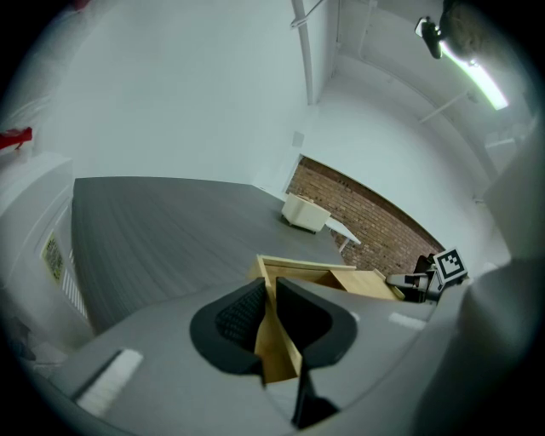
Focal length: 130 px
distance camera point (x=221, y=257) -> 22 cm
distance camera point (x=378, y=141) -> 138 cm
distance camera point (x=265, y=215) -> 56 cm
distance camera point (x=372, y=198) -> 169 cm
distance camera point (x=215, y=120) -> 49 cm
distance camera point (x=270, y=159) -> 131 cm
